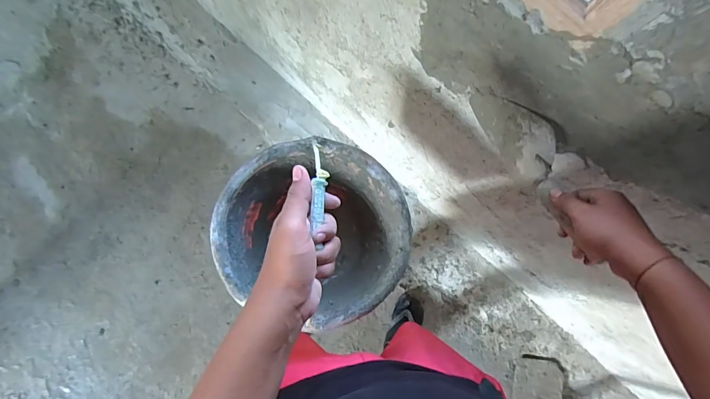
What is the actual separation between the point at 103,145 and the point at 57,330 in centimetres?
60.2

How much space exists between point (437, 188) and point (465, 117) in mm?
422

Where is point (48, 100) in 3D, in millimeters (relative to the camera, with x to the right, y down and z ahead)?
(-1022, -329, 1263)

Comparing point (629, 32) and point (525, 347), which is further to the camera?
point (525, 347)

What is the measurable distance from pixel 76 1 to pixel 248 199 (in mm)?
1241

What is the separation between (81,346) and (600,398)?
172.2 centimetres

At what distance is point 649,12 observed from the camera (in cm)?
33.3

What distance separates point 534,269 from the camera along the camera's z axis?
1027 mm

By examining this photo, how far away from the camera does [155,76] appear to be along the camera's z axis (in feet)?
4.348

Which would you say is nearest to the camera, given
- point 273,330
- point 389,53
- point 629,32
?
point 273,330

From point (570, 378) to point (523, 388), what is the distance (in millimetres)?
169

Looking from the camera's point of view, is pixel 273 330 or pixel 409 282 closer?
pixel 273 330

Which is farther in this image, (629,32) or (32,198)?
(32,198)

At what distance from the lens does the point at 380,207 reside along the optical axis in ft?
2.097

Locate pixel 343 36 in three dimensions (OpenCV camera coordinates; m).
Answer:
(-0.023, -0.329, 0.764)

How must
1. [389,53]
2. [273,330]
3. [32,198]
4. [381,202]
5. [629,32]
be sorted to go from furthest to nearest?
[32,198] > [389,53] > [381,202] > [629,32] > [273,330]

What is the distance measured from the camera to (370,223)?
71.7cm

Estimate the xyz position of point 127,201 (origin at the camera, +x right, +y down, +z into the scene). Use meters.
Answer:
(-0.759, 0.007, 1.268)

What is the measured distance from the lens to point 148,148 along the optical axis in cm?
128.9

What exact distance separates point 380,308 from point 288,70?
2.771 ft

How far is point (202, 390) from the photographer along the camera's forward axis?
295 mm

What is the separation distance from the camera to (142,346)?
1220 mm

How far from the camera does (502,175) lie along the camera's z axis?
761 millimetres
